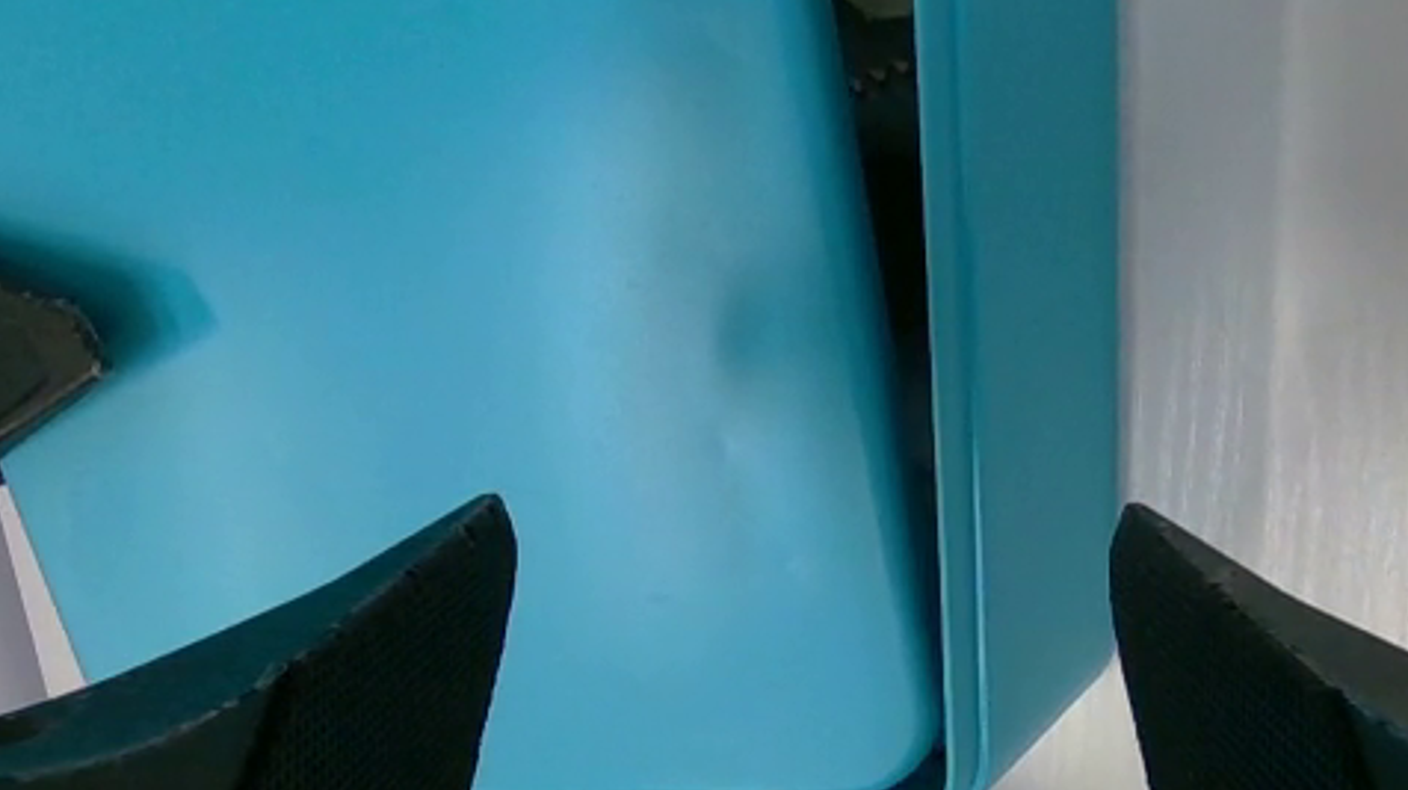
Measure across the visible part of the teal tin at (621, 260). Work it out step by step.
Physical size ~ 20.1 cm
Endpoints: (7, 260), (1116, 260)
Size in the image = 1116 - 7 = 1109 px
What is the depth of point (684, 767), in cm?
20.2
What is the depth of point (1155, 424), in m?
0.216
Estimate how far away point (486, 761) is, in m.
0.216
